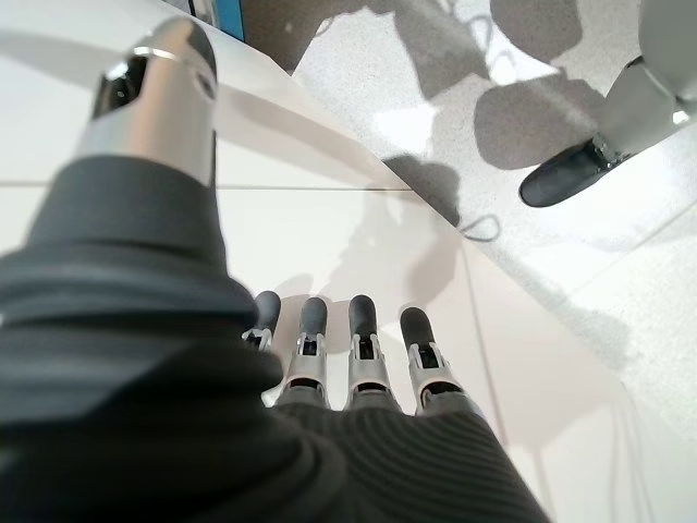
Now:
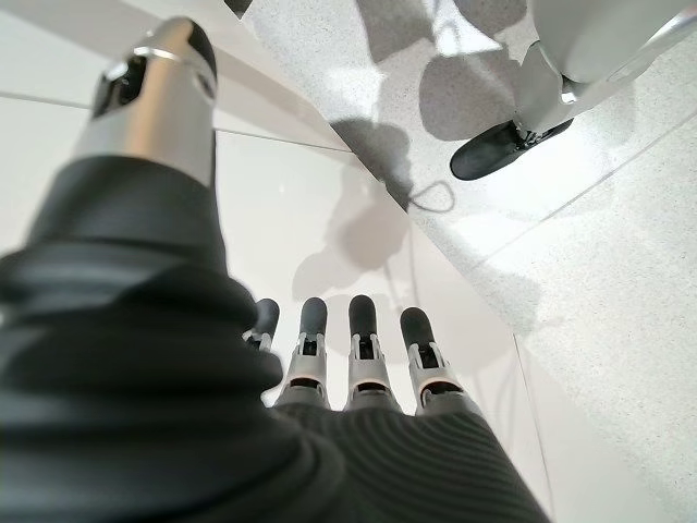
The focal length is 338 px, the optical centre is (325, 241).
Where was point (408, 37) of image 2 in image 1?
[460, 71]
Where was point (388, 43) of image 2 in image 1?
[439, 79]
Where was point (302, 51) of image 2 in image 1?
[351, 98]
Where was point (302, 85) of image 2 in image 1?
[352, 129]
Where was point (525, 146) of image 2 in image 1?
[607, 167]
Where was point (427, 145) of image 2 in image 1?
[490, 175]
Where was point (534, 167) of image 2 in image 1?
[618, 188]
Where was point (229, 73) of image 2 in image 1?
[294, 130]
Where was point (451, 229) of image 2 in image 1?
[526, 261]
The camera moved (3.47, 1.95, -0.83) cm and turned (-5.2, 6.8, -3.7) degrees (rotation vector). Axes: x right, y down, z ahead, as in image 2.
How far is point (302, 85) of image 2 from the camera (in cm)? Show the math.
Match in image 1: (352, 129)
Lens distortion: small
With the camera's turn undone = (352, 129) rotated by (5.2, -6.8, 3.7) degrees = (320, 95)
Parallax in x = 320 - 302 = 18 px
Pixels from centre = 320 - 325 = -5 px
Depth = (focal length * move right - pixels from centre * move ahead) / parallax = (338 * 3.47 - (-5) * (-0.83)) / 18 = (1172.86 - 4.15) / 18 = 1168.71 / 18 = 64.9 cm
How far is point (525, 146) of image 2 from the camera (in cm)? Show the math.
Match in image 1: (607, 167)
Lens distortion: too large to triangulate
Estimated depth ≈ 52.6 cm
